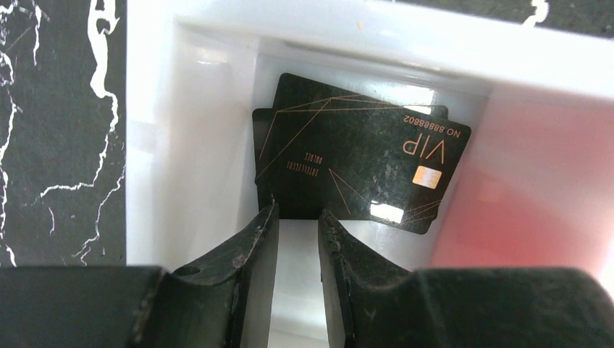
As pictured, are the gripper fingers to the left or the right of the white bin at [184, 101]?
Right
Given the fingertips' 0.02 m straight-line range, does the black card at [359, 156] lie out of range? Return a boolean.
True
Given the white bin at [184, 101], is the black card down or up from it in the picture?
Down
